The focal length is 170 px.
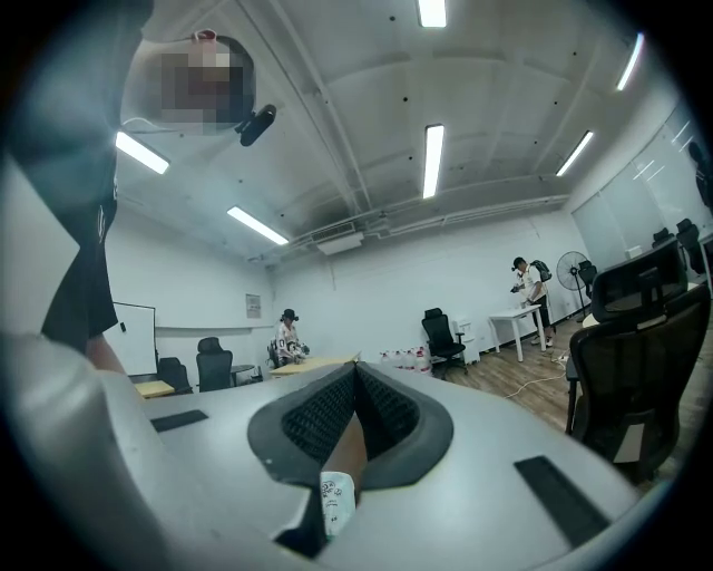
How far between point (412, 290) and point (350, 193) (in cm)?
223.2

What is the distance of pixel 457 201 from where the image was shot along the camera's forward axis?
3330 millimetres

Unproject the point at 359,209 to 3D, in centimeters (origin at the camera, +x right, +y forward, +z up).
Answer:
(6.9, 314.4, 143.7)

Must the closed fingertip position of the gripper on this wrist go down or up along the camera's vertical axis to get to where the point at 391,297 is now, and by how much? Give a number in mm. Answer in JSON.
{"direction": "down", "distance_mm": 257}

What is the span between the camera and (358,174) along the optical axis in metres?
2.478

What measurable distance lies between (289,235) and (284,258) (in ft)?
2.748

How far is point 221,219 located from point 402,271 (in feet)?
12.577

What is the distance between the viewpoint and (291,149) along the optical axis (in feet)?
6.281

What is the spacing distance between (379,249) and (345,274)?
96.4 centimetres

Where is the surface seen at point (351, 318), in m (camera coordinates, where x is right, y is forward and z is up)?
(-0.093, 3.609, -0.784)

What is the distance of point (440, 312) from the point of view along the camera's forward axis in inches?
117.75

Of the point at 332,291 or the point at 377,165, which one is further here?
the point at 332,291

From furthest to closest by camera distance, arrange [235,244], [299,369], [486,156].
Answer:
[235,244]
[486,156]
[299,369]

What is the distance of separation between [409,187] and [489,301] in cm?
291.5

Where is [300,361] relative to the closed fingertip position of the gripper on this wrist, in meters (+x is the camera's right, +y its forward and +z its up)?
(-0.843, 2.266, -1.166)

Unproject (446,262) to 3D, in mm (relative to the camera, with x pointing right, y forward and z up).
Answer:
(1903, 3281, 416)

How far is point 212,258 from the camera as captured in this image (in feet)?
9.177

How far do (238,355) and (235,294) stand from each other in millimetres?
1316

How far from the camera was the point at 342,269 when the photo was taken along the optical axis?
3911 millimetres

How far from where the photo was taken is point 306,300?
157.81 inches

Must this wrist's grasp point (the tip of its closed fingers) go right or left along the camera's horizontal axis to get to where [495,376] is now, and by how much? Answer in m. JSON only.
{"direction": "right", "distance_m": 1.979}

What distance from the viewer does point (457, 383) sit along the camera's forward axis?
2.033 meters

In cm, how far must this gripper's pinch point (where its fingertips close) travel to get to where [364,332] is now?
351.0

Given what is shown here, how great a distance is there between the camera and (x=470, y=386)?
71.34 inches

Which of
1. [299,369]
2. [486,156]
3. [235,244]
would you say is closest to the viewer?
[299,369]

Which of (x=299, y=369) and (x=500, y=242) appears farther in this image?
(x=500, y=242)

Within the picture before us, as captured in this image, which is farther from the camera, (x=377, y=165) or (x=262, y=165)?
(x=377, y=165)
